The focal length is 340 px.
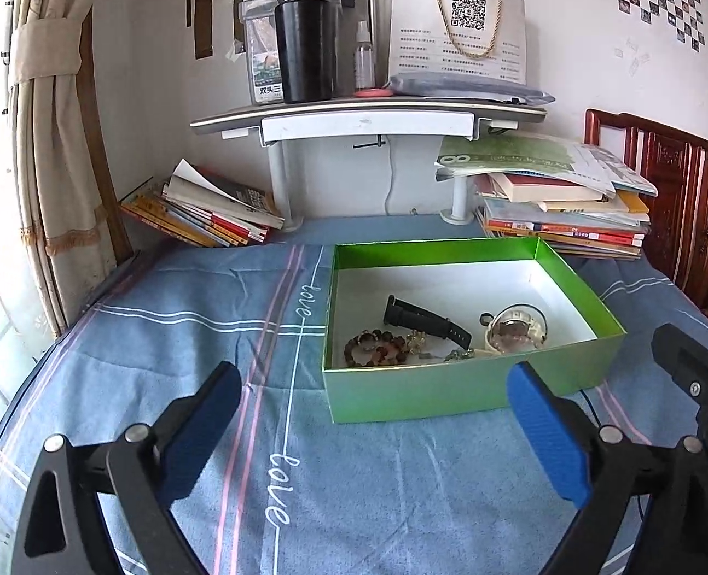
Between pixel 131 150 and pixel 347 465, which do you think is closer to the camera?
pixel 347 465

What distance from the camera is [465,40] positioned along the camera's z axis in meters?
0.407

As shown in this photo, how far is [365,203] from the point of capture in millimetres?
706

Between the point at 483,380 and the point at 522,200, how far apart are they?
29.3 cm

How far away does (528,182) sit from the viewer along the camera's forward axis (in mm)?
412

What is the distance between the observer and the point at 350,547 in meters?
0.190

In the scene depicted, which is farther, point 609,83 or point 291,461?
point 609,83

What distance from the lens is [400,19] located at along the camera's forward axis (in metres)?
0.405

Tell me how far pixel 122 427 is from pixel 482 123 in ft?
1.797

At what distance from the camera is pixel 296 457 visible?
0.849 feet

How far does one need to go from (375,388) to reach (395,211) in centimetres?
52.7

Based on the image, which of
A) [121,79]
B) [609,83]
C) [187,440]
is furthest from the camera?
[609,83]

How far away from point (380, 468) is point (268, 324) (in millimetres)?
227

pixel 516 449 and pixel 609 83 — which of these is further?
pixel 609 83

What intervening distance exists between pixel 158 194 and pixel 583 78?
0.926m

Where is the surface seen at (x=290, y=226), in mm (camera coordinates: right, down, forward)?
(-127, -122, 656)

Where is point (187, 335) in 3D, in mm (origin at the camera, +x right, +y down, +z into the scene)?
(-211, 63, 388)

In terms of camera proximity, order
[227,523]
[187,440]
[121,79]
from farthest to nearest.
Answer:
[121,79], [227,523], [187,440]

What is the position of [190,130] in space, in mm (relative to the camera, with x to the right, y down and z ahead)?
(-358, -331, 605)

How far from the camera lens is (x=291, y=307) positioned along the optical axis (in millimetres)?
435

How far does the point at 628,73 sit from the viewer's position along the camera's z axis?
47.5cm

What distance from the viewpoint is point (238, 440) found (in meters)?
0.272

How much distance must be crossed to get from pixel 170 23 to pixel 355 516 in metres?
0.861
